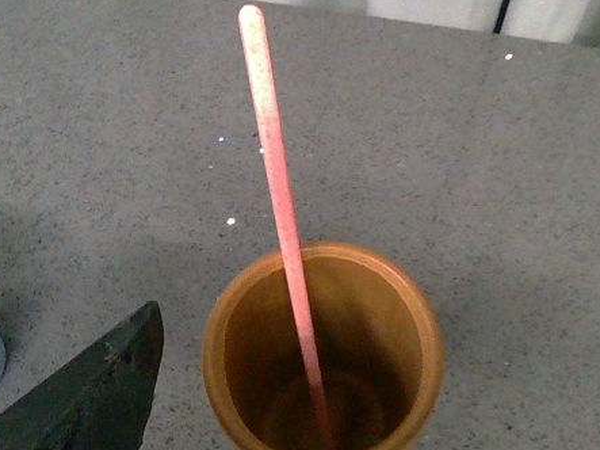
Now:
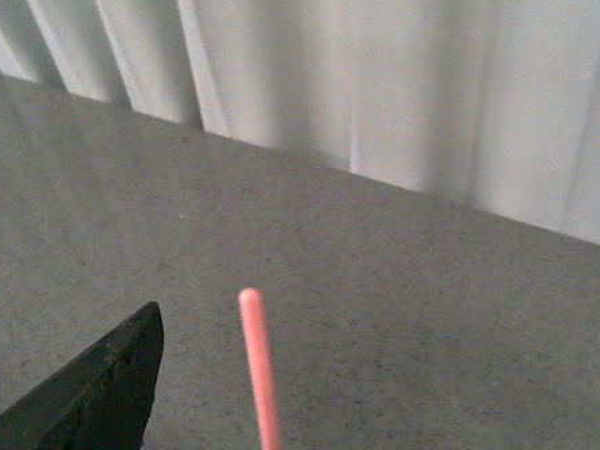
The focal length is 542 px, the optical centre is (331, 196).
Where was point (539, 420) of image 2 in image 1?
[192, 148]
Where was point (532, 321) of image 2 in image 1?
[201, 74]
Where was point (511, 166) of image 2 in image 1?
out of view
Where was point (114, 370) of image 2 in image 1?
on the gripper
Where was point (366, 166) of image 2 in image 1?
out of view
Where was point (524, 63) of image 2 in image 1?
out of view
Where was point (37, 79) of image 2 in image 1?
out of view
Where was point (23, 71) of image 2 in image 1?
out of view
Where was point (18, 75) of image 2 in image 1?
out of view
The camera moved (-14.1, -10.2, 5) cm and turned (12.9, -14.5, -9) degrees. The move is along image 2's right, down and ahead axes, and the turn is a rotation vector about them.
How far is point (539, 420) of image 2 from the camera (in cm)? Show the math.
Match in image 1: (192, 148)
Lens distortion: small
Corrected for the turn = (192, 148) rotated by (-12.9, 14.5, 9) degrees = (331, 260)
Parallax in x = 331 - 539 = -208 px
Pixels from centre = 331 - 331 = 0 px
Depth = (focal length · move right - pixels from centre · move ahead) / parallax = (542 · (-14.1) - 0 · 5) / (-208) = (-7642.2 - 0) / (-208) = -7642.2 / (-208) = 36.7 cm
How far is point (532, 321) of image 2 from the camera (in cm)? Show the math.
Match in image 1: (201, 74)
Lens distortion: small
Corrected for the turn = (201, 74) rotated by (-12.9, 14.5, 9) degrees = (352, 192)
Parallax in x = 352 - 532 = -180 px
Pixels from centre = 352 - 331 = 21 px
Depth = (focal length · move right - pixels from centre · move ahead) / parallax = (542 · (-14.1) - 21 · 5) / (-180) = (-7642.2 - 105) / (-180) = -7747.2 / (-180) = 43.0 cm
